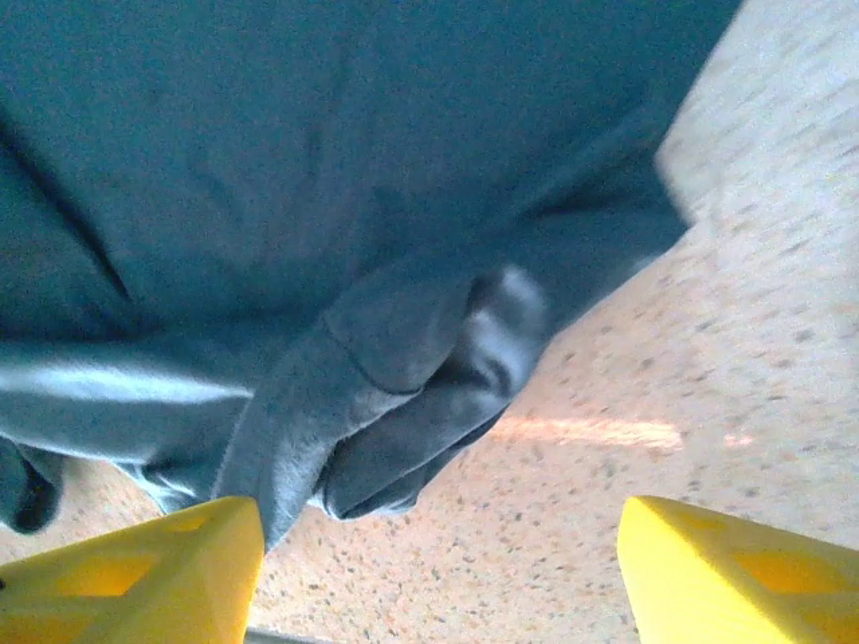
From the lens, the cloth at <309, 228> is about 199 millimeters away.
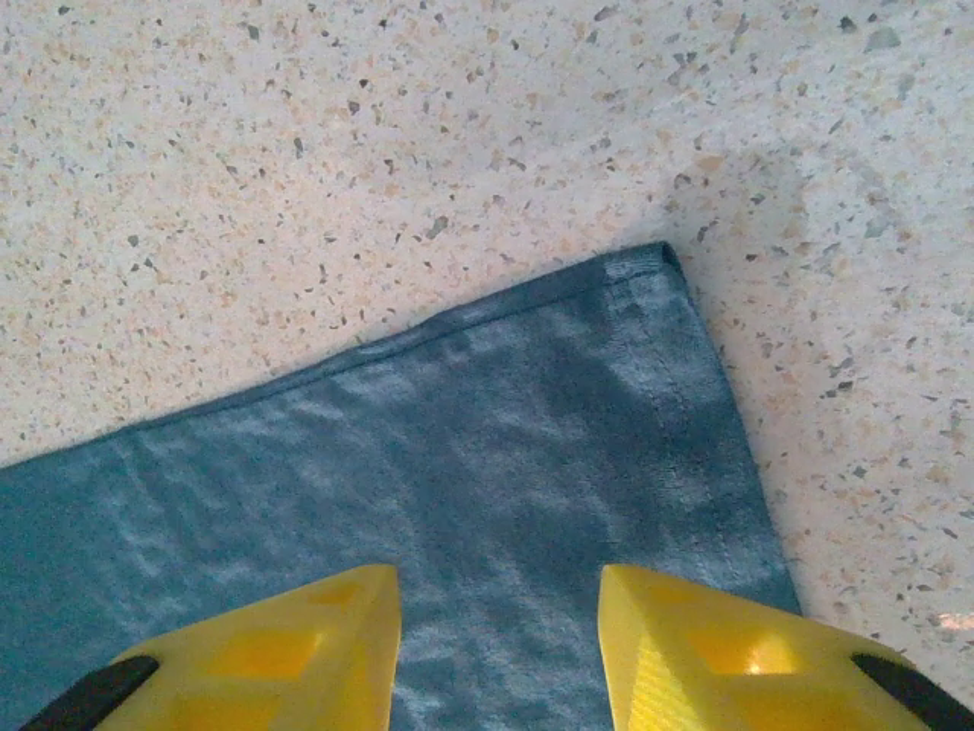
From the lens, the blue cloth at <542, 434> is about 157 millimeters away.
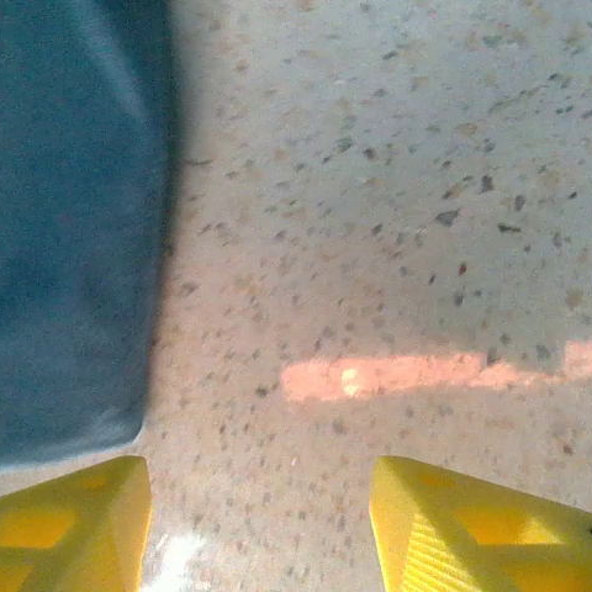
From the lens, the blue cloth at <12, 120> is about 126 millimeters away.
